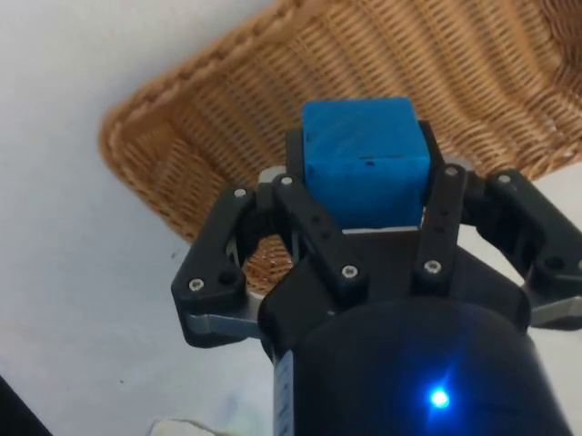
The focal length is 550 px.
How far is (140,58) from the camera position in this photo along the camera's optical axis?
36.3 cm

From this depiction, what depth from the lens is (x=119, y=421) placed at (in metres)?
0.67

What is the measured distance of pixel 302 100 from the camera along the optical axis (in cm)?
37.3

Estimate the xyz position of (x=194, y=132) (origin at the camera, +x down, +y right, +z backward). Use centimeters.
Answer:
(-6.7, -6.9, -38.6)

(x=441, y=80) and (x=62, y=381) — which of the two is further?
(x=62, y=381)

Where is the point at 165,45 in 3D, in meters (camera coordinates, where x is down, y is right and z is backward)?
(-0.117, -0.081, -0.357)

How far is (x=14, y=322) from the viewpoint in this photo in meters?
0.54

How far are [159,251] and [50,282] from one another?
109 mm

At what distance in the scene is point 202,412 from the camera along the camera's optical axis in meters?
0.66

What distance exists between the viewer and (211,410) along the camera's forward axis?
0.65m

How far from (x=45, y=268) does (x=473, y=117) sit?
0.38 metres

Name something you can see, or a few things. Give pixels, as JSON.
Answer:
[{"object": "blue cube", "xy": [363, 160]}]

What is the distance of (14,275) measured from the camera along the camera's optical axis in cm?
49.6

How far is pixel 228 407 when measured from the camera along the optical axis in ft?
2.13

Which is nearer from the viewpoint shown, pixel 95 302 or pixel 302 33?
pixel 302 33

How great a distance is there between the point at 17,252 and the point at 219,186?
0.660ft

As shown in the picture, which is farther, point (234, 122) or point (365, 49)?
point (234, 122)

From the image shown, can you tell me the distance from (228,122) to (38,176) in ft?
0.52
